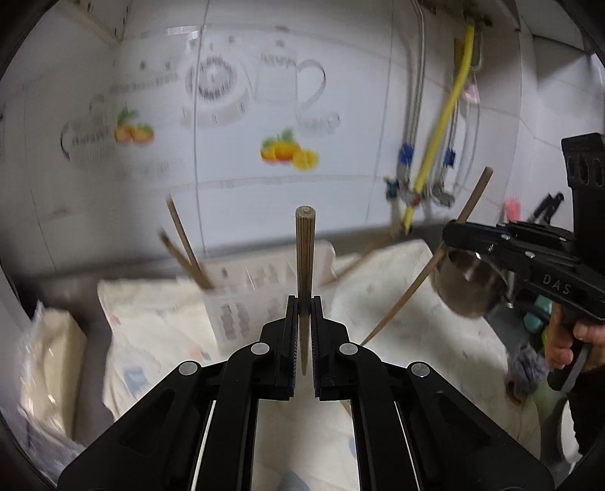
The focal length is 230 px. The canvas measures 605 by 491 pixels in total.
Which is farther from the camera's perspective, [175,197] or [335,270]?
[335,270]

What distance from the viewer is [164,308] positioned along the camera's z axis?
1.087 ft

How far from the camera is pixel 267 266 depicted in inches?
13.15

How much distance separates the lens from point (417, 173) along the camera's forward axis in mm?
478

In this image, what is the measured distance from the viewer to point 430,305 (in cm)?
45.1

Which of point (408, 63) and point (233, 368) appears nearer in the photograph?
point (233, 368)

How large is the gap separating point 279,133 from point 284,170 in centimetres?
6.2

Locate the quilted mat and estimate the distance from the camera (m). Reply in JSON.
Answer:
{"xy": [151, 332], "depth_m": 0.309}

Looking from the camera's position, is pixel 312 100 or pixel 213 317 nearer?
pixel 213 317

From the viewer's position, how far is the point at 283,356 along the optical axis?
0.079 m

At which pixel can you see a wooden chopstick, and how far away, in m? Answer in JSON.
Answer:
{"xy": [304, 249], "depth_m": 0.093}

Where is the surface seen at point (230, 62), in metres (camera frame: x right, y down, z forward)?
(-0.103, -0.254, 0.239)

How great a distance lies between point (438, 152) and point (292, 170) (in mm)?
347

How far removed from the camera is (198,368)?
0.067m

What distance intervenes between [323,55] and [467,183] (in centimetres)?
50.6

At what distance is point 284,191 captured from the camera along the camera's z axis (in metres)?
0.382

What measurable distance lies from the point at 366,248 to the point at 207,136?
15.06 inches

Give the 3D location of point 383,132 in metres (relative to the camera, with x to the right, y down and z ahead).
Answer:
(0.153, -0.216, 0.395)

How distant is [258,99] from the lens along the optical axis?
0.287 meters
